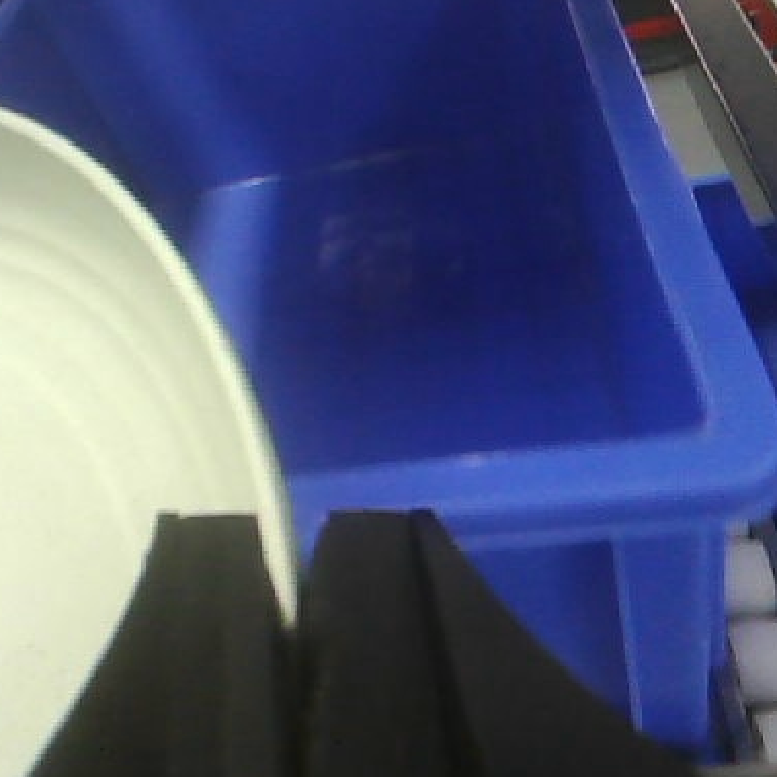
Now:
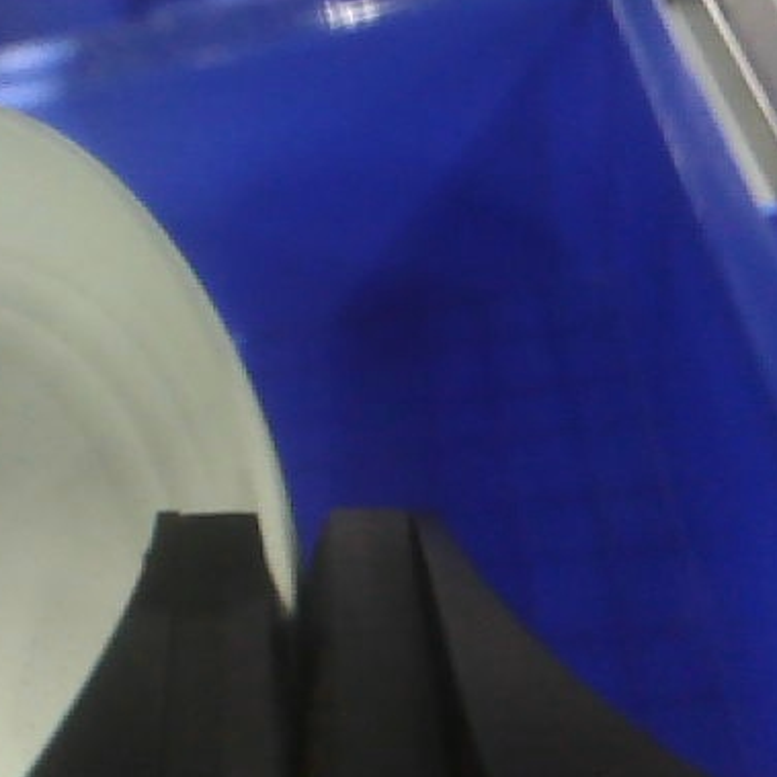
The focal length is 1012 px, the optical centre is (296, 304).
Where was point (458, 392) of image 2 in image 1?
[432, 190]
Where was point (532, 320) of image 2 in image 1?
[489, 146]
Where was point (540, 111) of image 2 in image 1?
out of view
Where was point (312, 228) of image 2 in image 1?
[329, 74]
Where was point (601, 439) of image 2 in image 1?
[529, 207]
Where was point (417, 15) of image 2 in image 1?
out of view
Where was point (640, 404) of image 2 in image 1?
[559, 186]
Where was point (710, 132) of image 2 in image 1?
out of view
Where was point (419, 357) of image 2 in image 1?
[406, 173]
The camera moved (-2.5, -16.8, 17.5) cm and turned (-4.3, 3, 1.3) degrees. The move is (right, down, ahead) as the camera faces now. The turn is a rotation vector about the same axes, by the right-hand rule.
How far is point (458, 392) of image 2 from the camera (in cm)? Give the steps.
In image 1: (432, 190)
Lens distortion: small
With the camera's turn undone = (432, 190) rotated by (4.3, -3, -1.3) degrees = (376, 111)
Shift in y = 111 - 392 = -281 px
Pixels from centre = 111 - 304 = -193 px
Depth = (focal length * move down - pixels from centre * move ahead) / shift = (1012 * (-16.8) - (-193) * 17.5) / (-281) = (-17001.6 - (-3377.5)) / (-281) = -13624.1 / (-281) = 48.5 cm
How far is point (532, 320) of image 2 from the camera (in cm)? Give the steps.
In image 1: (489, 146)
Lens distortion: small
With the camera's turn undone = (489, 146) rotated by (4.3, -3, -1.3) degrees = (432, 65)
Shift in y = 65 - 320 = -255 px
Pixels from centre = 65 - 304 = -239 px
Depth = (focal length * move down - pixels from centre * move ahead) / shift = (1012 * (-16.8) - (-239) * 17.5) / (-255) = (-17001.6 - (-4182.5)) / (-255) = -12819.1 / (-255) = 50.3 cm
